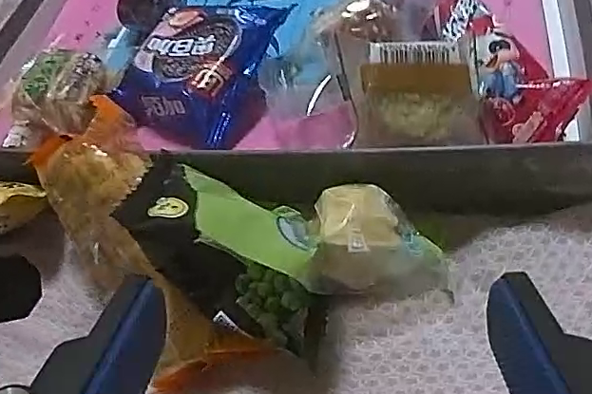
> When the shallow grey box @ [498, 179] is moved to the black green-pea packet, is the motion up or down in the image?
down
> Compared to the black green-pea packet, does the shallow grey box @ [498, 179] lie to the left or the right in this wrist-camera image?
right
